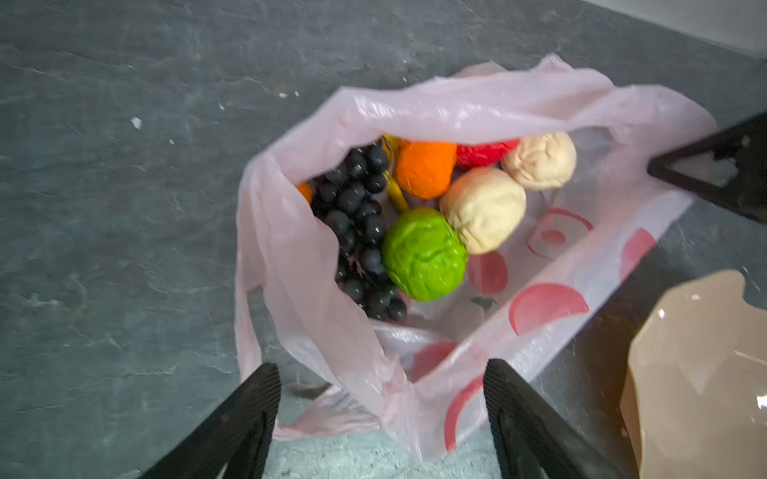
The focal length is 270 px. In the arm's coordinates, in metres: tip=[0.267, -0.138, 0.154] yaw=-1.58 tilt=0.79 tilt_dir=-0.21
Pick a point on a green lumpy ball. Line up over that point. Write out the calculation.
Green lumpy ball: at (424, 250)
Spot straight below the gripper: (356, 356)
Offset right in the image: about 0.050 m
Offset up in the image: about 0.066 m
Image right, in the arm's axes = (cos(yaw), sin(yaw)) = (cos(-1.58), sin(-1.58)) = (-0.009, -1.000)
Image up, in the arm's axes = (-sin(yaw), cos(yaw)) = (1.000, -0.009)
Move = offset right * image right + offset up * image up = 0.050 * (-0.009, -1.000) + 0.066 * (1.000, -0.009) = (0.066, -0.051) m
New position = tip + move = (0.267, -0.138) + (0.066, -0.051) = (0.333, -0.189) m
Distance to move = sqrt(0.066^2 + (-0.051)^2) = 0.083 m
Lined up already (within 0.02 m)? 0.083 >= 0.02, so no
